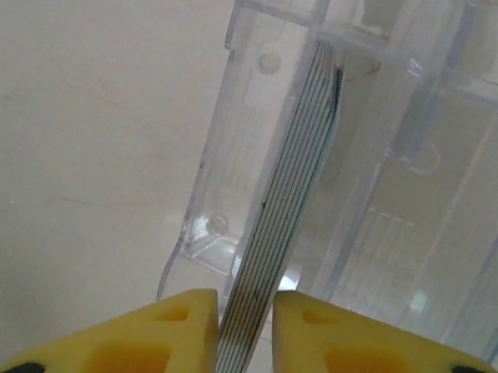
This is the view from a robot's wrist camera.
the credit cards seen at (285, 198) relative to gripper = Right by 0.007 m, up by 0.024 m, forward by 0.003 m
